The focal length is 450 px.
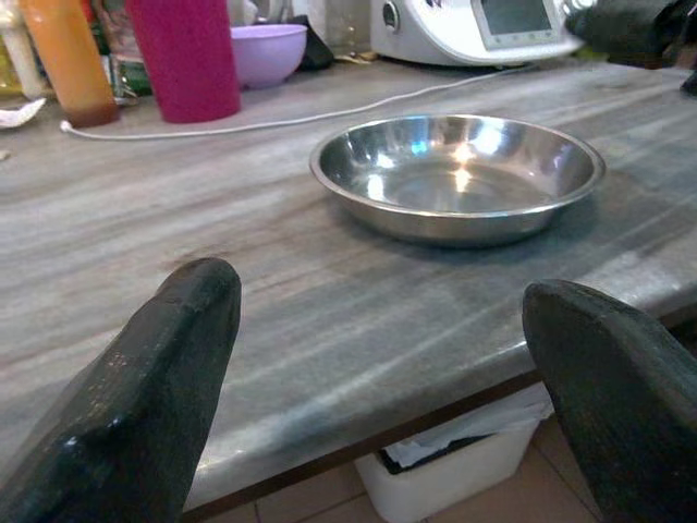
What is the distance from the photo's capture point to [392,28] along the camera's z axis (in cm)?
58.3

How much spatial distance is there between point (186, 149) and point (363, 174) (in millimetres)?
172

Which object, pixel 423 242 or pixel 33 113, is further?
pixel 33 113

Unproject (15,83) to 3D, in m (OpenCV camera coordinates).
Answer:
(-0.416, -0.215, 0.538)

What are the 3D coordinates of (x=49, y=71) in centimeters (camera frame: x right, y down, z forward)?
(-29.5, -18.2, 42.4)

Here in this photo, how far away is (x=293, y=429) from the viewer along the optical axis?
139mm

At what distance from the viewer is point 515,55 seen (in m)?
0.54

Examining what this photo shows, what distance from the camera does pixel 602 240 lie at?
0.707 feet

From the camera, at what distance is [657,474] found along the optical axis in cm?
6.0

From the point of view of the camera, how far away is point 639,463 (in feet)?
0.21

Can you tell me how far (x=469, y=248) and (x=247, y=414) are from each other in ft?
0.42

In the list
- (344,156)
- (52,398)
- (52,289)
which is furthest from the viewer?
(344,156)

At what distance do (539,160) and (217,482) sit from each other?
0.25 m

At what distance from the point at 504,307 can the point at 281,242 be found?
4.51 inches

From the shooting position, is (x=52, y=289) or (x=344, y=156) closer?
(x=52, y=289)

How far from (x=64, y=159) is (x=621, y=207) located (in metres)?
0.41

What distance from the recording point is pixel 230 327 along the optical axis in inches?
3.72

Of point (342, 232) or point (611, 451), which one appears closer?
point (611, 451)

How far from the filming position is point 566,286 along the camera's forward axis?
0.09 meters

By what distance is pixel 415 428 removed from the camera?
0.507 feet

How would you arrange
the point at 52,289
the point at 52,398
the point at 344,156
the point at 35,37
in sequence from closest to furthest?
the point at 52,398 < the point at 52,289 < the point at 344,156 < the point at 35,37

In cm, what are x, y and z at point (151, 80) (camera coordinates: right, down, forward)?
(-19.9, -17.6, 43.0)

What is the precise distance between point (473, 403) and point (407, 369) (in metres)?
0.03
